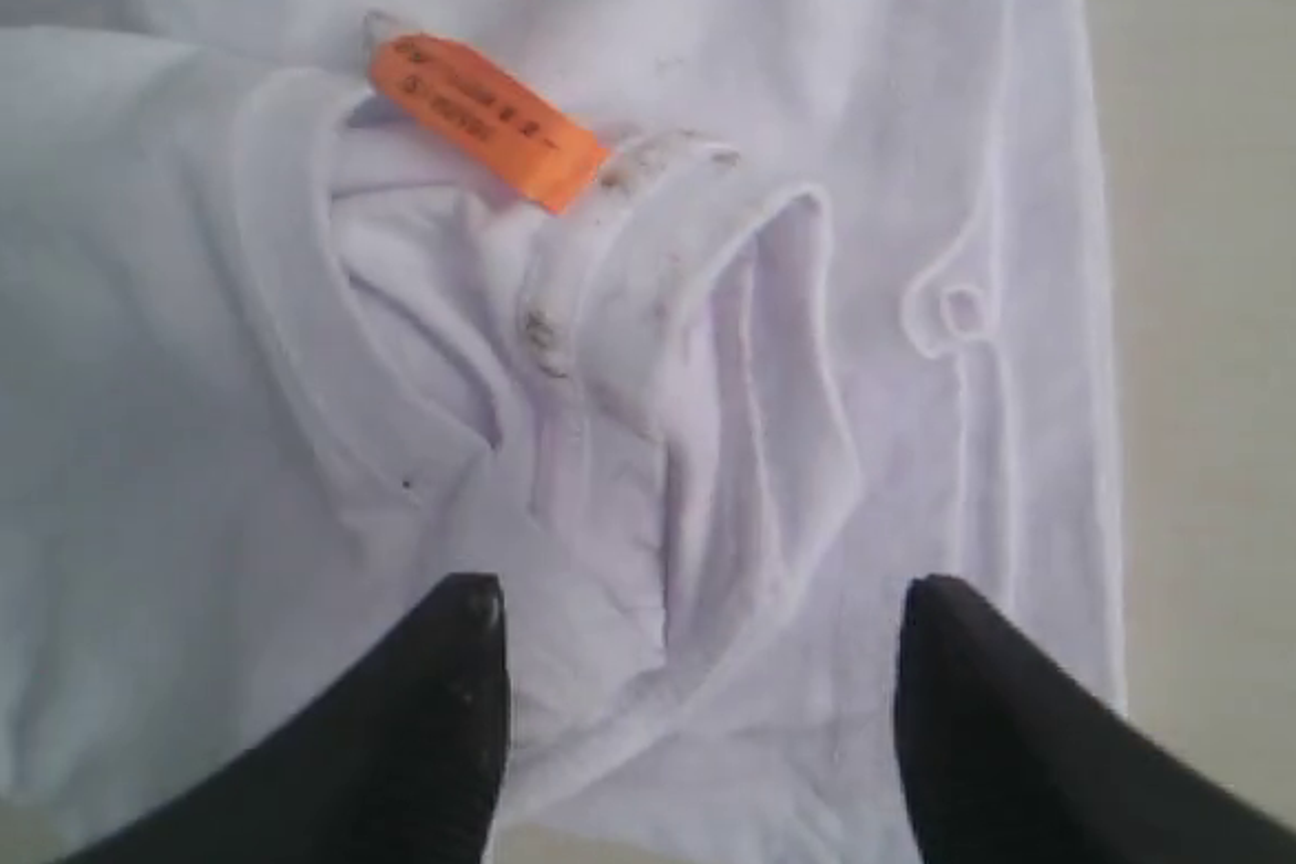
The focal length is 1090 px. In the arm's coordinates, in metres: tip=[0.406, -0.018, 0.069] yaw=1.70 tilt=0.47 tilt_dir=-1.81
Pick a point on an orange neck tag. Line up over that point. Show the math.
Orange neck tag: at (450, 87)
Spot straight below the gripper: (890, 451)
Offset right in the picture ~ -0.078 m
Offset up in the picture ~ 0.063 m
Picture right, in the arm's axes = (cos(yaw), sin(yaw)) = (cos(1.70), sin(1.70)) = (-0.129, 0.992)
Picture up, in the arm's axes = (-sin(yaw), cos(yaw)) = (-0.992, -0.129)
Move = offset right * picture right + offset up * picture up = -0.078 * (-0.129, 0.992) + 0.063 * (-0.992, -0.129) = (-0.052, -0.086) m
New position = tip + move = (0.406, -0.018) + (-0.052, -0.086) = (0.354, -0.104) m
Distance to move = sqrt((-0.052)**2 + (-0.086)**2) = 0.100 m
Already lined up (within 0.02 m)? 0.100 >= 0.02, so no
